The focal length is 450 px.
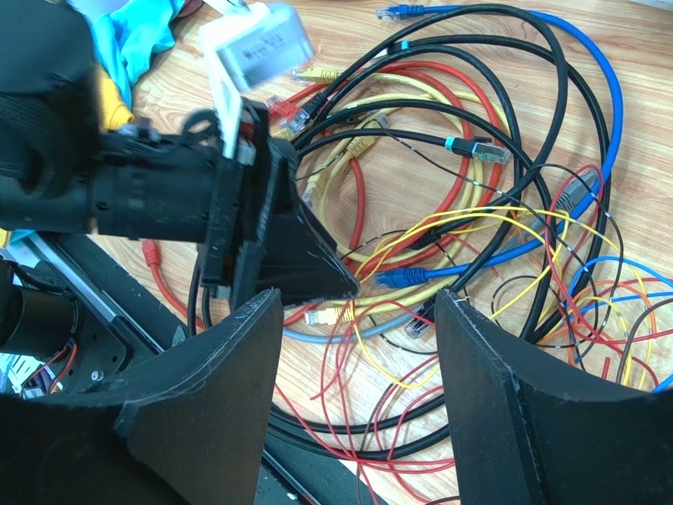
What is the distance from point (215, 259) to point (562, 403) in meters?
0.209

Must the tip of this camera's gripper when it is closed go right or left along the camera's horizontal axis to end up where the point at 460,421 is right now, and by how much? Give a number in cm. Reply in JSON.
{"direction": "right", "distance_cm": 2.4}

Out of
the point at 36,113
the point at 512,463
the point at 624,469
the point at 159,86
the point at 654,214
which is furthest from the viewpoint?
the point at 159,86

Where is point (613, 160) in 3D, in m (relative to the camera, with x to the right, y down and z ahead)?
(0.181, -0.060, 0.284)

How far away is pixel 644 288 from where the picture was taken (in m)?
0.266

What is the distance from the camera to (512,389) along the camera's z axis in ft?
0.234

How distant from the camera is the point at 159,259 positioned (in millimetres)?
461

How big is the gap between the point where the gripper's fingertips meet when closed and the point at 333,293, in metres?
0.141

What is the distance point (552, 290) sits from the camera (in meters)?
0.284

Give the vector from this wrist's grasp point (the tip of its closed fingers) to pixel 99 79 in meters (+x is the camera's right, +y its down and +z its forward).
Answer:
(-0.101, -0.086, 0.035)

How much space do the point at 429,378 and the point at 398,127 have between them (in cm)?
20.9

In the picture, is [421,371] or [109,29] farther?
[109,29]

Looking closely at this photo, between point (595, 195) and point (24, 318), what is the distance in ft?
1.555

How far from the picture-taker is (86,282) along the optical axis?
49.8cm

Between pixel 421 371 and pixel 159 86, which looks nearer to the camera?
pixel 421 371

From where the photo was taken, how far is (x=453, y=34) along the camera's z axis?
391mm

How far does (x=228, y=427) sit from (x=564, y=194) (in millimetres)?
282

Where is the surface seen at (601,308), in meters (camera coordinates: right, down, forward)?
(0.166, 0.035, 0.273)

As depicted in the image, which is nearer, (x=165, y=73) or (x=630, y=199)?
(x=630, y=199)

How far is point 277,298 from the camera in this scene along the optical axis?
141 mm

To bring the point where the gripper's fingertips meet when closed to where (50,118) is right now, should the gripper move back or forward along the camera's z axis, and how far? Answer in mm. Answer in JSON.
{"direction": "forward", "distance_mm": 20}

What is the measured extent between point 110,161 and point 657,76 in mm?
353

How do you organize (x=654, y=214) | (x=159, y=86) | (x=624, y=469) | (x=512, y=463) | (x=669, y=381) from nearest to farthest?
(x=624, y=469) < (x=512, y=463) < (x=669, y=381) < (x=654, y=214) < (x=159, y=86)

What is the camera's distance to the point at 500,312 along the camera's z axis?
0.975ft

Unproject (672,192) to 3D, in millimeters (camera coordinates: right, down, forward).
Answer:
(215, -38, 276)

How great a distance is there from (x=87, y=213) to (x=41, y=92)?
7.8 cm

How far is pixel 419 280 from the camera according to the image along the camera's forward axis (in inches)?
12.64
